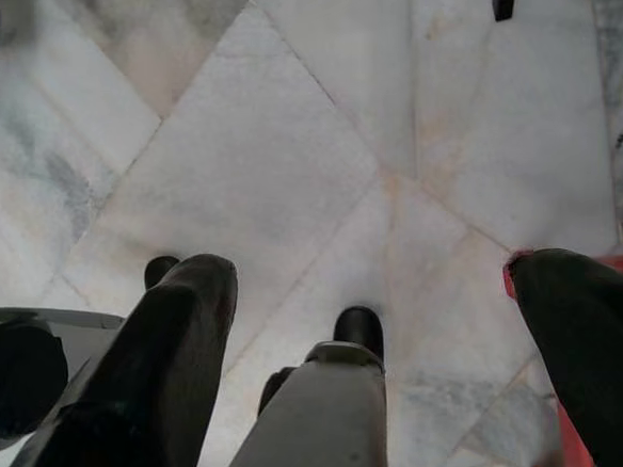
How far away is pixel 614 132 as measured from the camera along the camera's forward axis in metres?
0.588

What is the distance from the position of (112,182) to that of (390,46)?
480 millimetres

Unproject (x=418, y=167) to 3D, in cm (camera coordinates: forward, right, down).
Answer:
(62.2, 15.6, -9.6)

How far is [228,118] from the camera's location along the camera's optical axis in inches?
25.88

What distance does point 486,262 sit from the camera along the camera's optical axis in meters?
0.611

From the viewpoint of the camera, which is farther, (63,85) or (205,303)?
(63,85)

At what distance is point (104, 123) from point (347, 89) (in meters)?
0.392

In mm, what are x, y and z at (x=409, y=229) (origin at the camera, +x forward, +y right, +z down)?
(624, 142, -6)

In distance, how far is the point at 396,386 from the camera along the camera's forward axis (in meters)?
0.630

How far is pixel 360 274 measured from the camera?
2.080ft

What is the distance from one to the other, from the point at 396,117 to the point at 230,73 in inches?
10.33

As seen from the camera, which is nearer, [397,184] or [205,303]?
[205,303]

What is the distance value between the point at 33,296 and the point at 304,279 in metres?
0.452

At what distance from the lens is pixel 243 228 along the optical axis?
25.84 inches

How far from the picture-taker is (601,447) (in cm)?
7.4

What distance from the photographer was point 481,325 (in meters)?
0.613

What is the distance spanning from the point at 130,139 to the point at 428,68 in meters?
0.470

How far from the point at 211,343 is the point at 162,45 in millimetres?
706

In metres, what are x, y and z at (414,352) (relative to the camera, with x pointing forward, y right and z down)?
(0.626, 0.149, 0.172)

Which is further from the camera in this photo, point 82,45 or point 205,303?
point 82,45

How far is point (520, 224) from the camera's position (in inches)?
23.83
